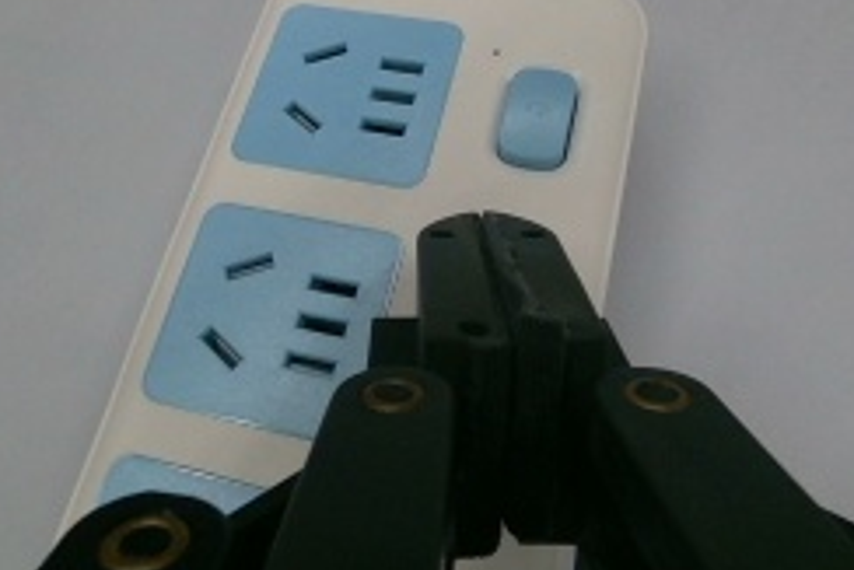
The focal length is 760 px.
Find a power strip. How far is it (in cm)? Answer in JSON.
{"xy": [435, 96], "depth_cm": 13.1}
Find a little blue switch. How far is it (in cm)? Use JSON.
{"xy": [537, 120], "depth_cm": 12.6}
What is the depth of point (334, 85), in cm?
13.4
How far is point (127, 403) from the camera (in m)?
0.11
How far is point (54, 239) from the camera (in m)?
0.16
